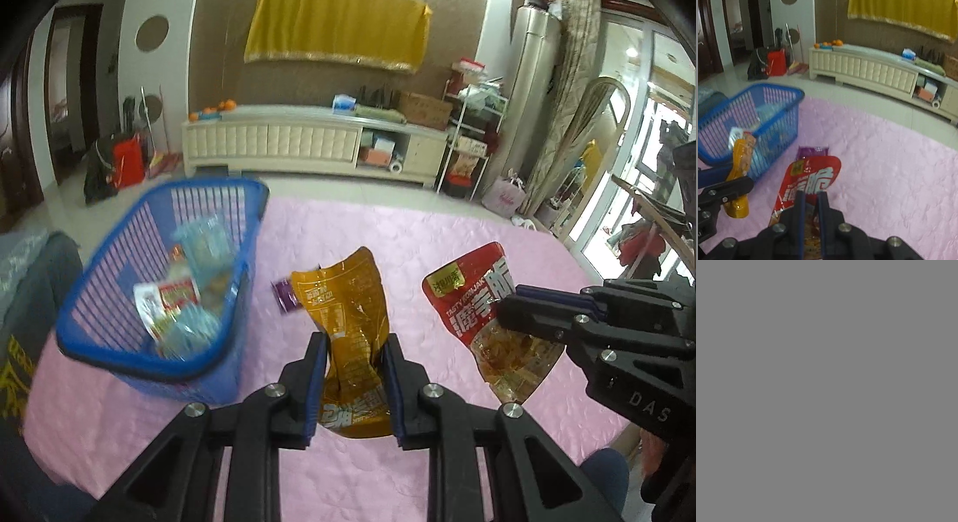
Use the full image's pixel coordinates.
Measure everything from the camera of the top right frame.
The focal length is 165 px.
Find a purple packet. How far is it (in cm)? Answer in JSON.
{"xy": [812, 151], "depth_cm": 38.1}
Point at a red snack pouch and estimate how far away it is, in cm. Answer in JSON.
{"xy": [812, 177], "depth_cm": 14.5}
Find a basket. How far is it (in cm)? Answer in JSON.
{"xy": [780, 97], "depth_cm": 39.0}
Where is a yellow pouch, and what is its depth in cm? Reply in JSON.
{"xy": [740, 159], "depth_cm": 13.9}
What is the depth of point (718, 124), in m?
0.343
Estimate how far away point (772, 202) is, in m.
0.304
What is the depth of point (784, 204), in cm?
13.7
